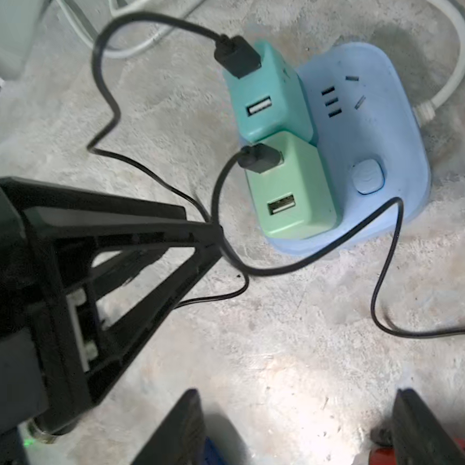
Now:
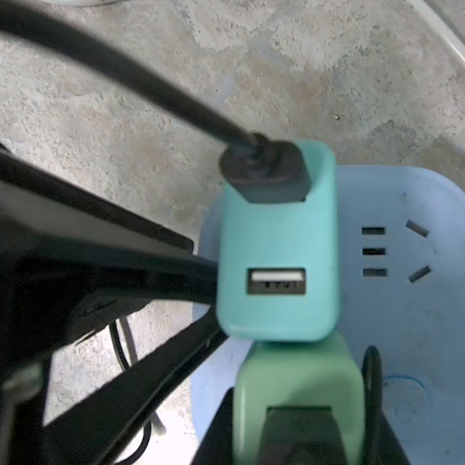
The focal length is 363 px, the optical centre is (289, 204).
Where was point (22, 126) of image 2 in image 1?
[133, 134]
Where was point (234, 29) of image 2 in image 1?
[232, 23]
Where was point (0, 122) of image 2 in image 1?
[121, 138]
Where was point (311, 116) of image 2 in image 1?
[291, 54]
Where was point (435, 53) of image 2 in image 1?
out of view
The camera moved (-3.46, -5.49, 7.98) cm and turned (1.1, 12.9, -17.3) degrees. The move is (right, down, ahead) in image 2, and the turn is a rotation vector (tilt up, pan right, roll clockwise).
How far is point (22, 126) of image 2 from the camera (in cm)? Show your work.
Same point in image 1: (133, 134)
Lens distortion: small, but non-square pixels can throw off triangulation
Depth by eye ~ 17.5 cm
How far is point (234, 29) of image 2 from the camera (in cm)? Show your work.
Same point in image 1: (232, 23)
Lens distortion: small, but non-square pixels can throw off triangulation
Depth by eye ~ 16.4 cm
